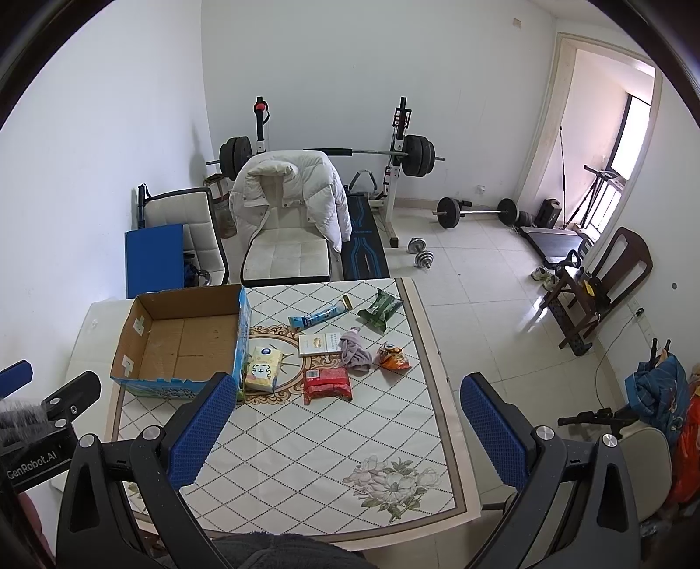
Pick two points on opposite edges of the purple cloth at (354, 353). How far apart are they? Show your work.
Real size ≈ 8.8 cm
Opposite edges: (344, 333), (361, 367)
Size in pixels = √((361 - 344)² + (367 - 333)²) = 38 px
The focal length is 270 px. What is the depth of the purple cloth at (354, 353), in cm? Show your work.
Depth = focal length × real size / size in pixels = 270 × 8.8 / 38 = 62.5 cm
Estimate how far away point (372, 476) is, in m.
0.45
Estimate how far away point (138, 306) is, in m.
0.58
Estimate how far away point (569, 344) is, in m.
1.48
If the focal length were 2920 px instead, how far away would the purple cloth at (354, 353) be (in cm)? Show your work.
Depth = focal length × real size / size in pixels = 2920 × 8.8 / 38 = 676.2 cm
